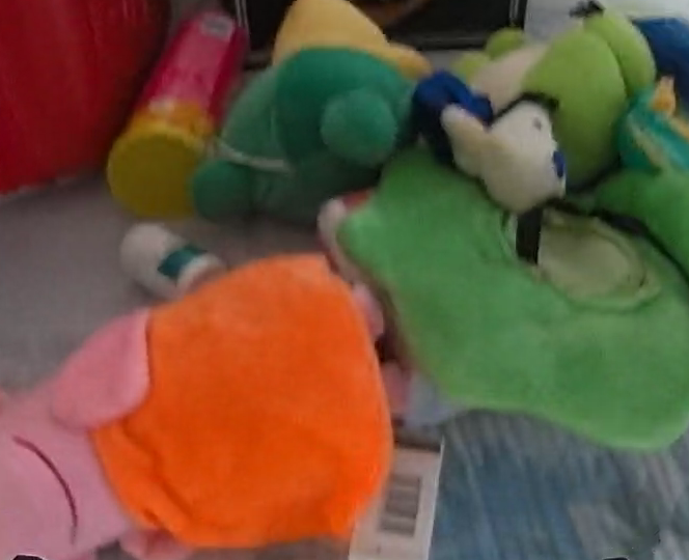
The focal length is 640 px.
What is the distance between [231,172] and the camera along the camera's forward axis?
1.157ft

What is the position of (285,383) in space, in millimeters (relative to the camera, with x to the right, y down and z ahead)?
(-19, 33, 201)

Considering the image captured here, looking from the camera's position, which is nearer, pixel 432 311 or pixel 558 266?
pixel 432 311

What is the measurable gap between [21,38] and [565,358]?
334 millimetres

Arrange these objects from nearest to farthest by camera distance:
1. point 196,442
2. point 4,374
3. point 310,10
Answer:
point 196,442, point 4,374, point 310,10

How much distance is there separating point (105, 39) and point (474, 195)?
25.9 cm

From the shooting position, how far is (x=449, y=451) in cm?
28.0

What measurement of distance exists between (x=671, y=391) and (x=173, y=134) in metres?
0.294

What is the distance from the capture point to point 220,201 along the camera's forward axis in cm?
35.7

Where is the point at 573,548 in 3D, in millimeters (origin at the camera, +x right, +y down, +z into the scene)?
(100, 112, 245)

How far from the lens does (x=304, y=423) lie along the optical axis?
0.200 m

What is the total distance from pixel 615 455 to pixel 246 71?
39.8 cm

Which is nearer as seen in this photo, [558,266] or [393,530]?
[393,530]

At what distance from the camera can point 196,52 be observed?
446 millimetres

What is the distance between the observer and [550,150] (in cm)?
28.8

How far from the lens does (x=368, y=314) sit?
0.800 ft

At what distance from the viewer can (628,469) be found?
0.888 feet

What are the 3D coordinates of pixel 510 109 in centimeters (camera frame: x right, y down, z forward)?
(8.3, -8.8, 30.8)

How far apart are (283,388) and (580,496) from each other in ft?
0.502

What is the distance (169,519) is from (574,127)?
0.960 ft

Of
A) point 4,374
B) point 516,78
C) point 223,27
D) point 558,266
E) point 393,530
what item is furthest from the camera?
point 223,27

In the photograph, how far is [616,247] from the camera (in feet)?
0.984
